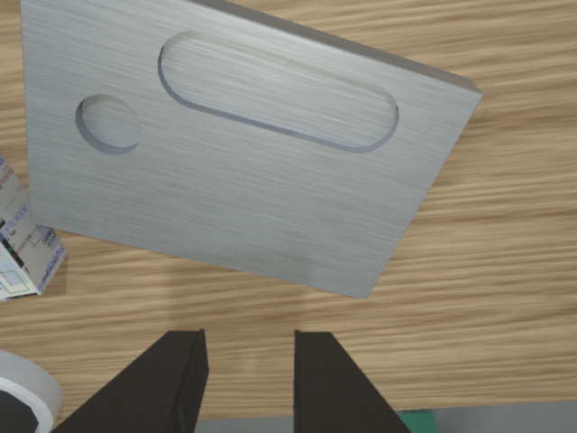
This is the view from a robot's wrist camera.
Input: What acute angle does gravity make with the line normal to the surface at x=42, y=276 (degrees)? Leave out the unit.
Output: 90
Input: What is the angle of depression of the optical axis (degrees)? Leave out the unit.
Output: 54
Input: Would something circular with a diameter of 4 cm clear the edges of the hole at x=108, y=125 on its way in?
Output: Nope.
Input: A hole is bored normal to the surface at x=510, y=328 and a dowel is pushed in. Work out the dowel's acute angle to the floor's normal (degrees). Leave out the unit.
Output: 0
